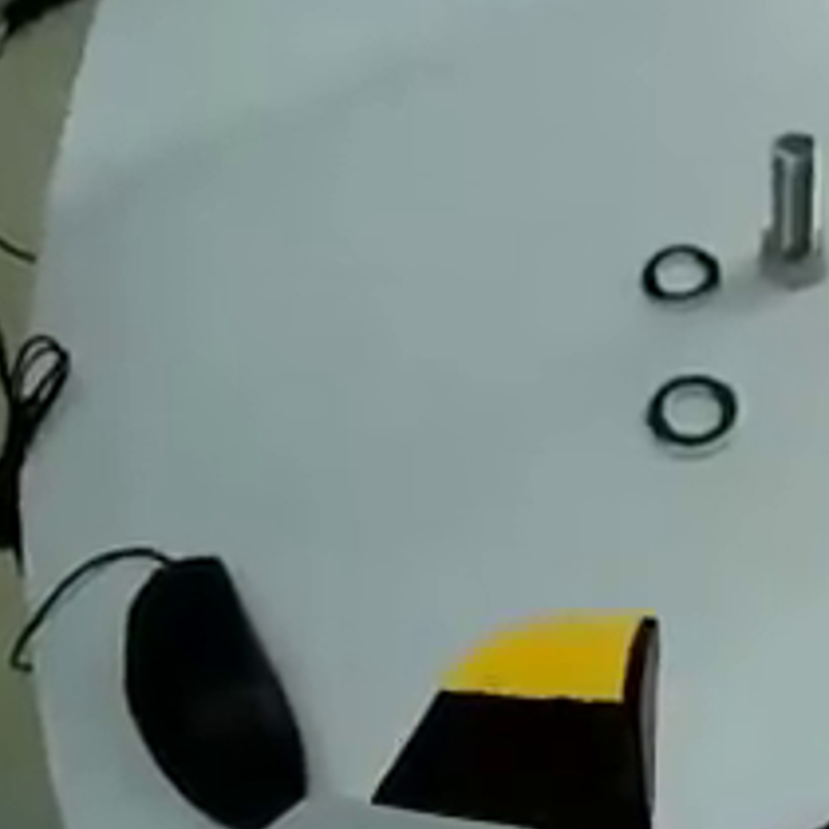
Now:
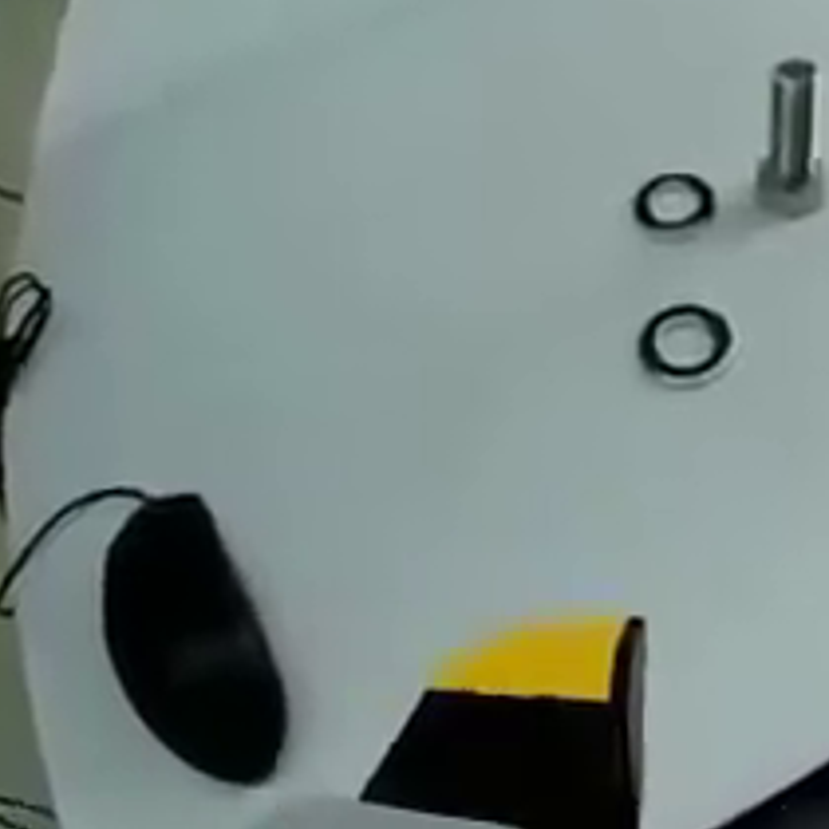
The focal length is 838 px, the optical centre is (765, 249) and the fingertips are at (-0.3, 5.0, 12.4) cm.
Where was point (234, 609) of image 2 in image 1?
[255, 666]
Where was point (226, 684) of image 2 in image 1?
[247, 738]
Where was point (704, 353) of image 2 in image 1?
[711, 422]
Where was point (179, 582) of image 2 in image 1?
[199, 640]
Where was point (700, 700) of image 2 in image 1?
[712, 760]
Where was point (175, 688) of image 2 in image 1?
[195, 741]
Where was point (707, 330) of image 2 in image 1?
[714, 400]
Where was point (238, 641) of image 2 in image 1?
[259, 696]
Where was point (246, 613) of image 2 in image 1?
[267, 670]
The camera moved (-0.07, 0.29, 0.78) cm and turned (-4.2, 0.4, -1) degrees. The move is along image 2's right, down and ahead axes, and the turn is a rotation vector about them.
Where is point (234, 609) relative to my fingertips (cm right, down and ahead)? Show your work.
Same point in image 1: (255, 666)
Lens distortion: too large to triangulate
Estimated depth: about 22.9 cm
Right of the camera: about -18.5 cm
Down from the camera: about 12.6 cm
Offset = (right, down, depth) - fingertips = (-18.5, 12.6, 22.9) - (-0.3, 5.0, 12.4) = (-18.2, 7.6, 10.5) cm
Between the fingers? no
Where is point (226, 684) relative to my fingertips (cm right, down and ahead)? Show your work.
Same point in image 1: (247, 738)
Lens distortion: too large to triangulate
Estimated depth: about 20.8 cm
Right of the camera: about -17.9 cm
Down from the camera: about 14.5 cm
Offset = (right, down, depth) - fingertips = (-17.9, 14.5, 20.8) - (-0.3, 5.0, 12.4) = (-17.6, 9.5, 8.4) cm
Between the fingers? no
